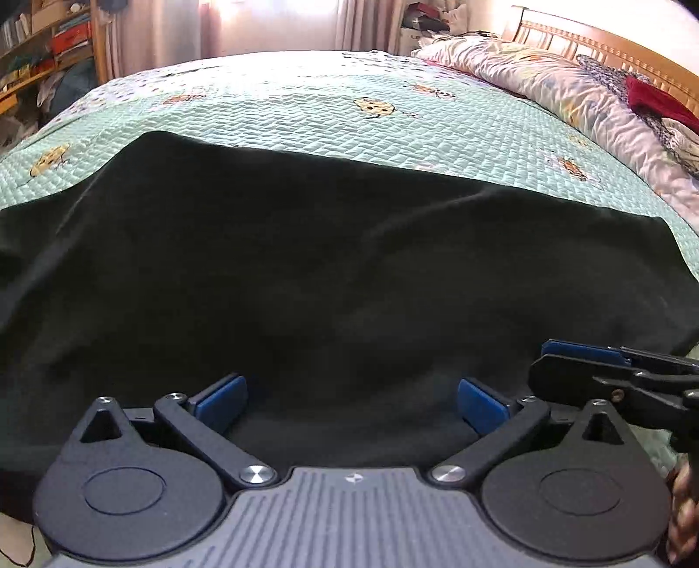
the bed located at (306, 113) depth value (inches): 17.3
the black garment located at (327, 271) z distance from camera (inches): 7.6
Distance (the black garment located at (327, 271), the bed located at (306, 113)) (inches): 14.5
